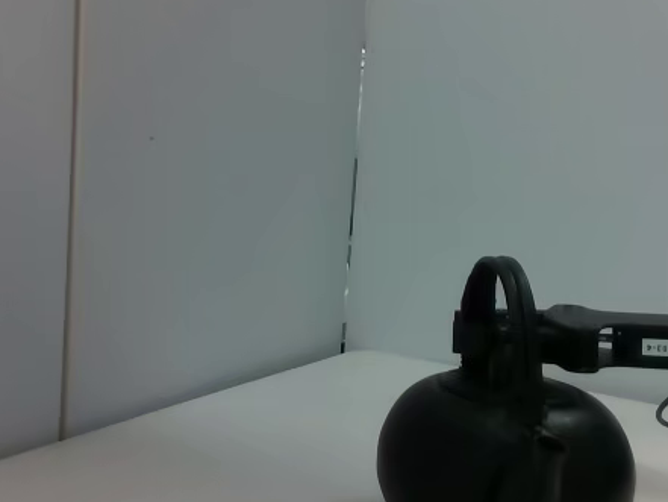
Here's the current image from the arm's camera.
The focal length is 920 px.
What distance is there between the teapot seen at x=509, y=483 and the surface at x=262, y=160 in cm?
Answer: 44.1 cm
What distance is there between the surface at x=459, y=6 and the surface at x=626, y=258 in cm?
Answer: 28.8 cm
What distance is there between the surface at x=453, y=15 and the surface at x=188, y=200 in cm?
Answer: 35.1 cm
